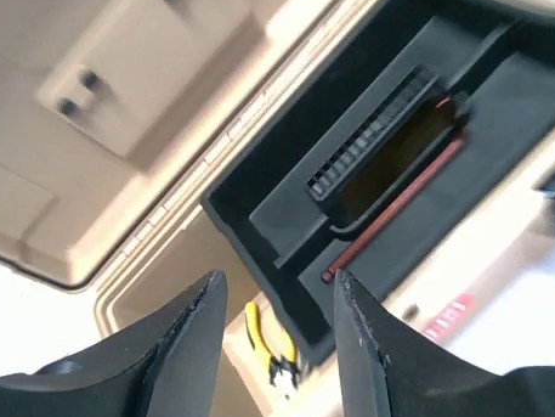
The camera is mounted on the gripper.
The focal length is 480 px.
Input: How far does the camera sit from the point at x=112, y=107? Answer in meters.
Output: 0.407 m.
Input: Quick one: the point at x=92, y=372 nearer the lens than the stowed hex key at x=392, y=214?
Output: Yes.
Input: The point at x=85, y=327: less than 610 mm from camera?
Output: Yes.
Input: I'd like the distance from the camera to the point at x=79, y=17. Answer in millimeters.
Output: 366 mm.
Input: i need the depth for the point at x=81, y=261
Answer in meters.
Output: 0.469 m.
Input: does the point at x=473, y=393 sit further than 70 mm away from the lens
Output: No.
